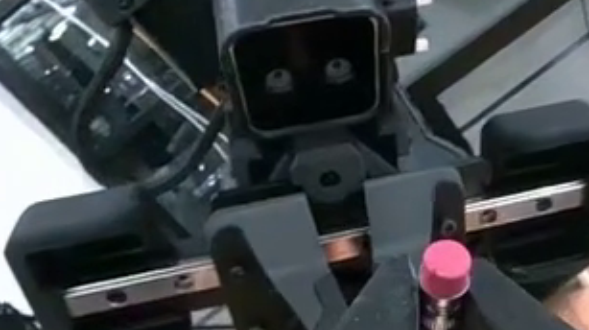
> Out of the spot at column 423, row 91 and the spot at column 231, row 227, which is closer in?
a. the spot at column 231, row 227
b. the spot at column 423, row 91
a. the spot at column 231, row 227
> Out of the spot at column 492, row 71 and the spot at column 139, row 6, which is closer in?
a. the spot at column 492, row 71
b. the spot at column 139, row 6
b. the spot at column 139, row 6
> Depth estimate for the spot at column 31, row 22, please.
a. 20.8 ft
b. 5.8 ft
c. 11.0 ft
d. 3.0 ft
c. 11.0 ft
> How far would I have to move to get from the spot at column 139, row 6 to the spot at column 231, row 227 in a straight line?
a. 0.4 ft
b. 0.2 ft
a. 0.4 ft
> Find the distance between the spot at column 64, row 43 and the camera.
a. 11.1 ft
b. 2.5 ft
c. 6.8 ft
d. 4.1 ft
a. 11.1 ft
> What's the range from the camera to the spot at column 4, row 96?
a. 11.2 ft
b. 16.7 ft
a. 11.2 ft
